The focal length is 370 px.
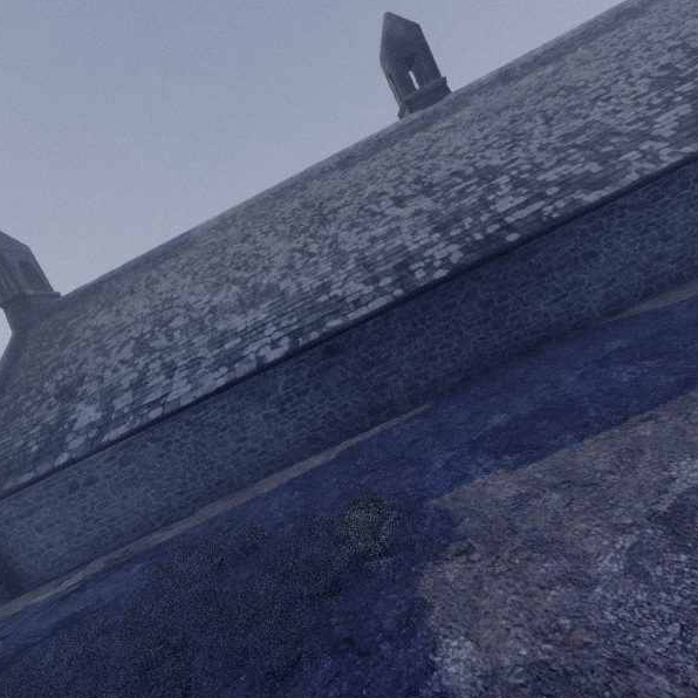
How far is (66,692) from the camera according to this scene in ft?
16.9

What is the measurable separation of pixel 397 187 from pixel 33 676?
14.2m

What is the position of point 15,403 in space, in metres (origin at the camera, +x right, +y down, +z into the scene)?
(-11.49, 1.86, 12.61)

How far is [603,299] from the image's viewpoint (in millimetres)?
9892

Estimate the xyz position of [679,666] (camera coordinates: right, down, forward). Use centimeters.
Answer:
(236, 227, 275)

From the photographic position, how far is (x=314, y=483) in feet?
28.3

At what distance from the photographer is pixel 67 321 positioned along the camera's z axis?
14.7 metres

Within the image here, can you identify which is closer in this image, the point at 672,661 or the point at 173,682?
the point at 672,661

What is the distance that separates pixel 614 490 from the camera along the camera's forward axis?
4.53 meters

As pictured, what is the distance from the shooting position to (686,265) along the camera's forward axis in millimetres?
9794

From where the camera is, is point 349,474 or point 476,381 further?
point 476,381

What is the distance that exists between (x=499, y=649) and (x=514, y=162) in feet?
40.0

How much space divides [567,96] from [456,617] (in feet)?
51.2

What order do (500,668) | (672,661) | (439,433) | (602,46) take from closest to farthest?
(672,661) < (500,668) < (439,433) < (602,46)

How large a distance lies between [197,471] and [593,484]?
371 inches

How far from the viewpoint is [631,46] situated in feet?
43.3

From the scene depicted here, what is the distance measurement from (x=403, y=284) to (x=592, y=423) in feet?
17.9

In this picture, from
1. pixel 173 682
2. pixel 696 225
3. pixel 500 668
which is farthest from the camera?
pixel 696 225

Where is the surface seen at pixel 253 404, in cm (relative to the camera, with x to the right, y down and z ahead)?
(-263, 151, 1020)

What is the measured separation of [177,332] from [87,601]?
722cm

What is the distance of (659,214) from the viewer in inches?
379

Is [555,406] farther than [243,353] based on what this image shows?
No

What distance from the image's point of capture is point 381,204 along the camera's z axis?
1245 centimetres
